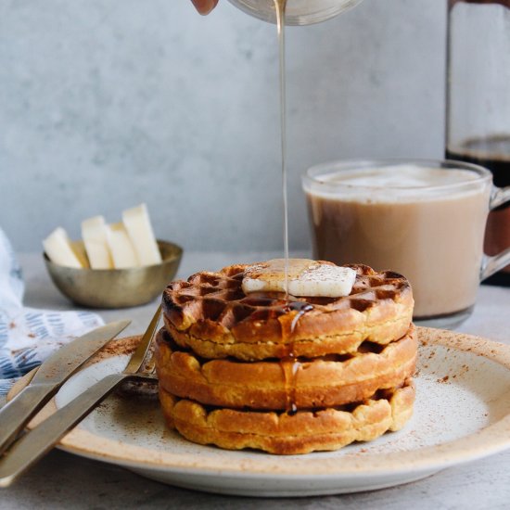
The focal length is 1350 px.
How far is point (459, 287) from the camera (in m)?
0.727
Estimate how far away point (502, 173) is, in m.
0.787
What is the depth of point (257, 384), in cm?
51.8
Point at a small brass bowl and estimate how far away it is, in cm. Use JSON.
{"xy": [116, 281], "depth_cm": 78.4}
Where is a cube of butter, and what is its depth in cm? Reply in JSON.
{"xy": [142, 235], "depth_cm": 81.3}
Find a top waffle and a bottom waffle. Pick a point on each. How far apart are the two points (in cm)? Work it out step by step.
Top waffle: at (281, 318), depth ~ 51.6 cm
Bottom waffle: at (291, 426), depth ~ 51.6 cm
Difference across the image ~ 4.1 cm
Depth difference = 51.6 - 51.6 = 0.0 cm
Total distance = sqrt(difference across the image**2 + depth difference**2) = sqrt(4.1**2 + 0.0**2) = 4.1 cm
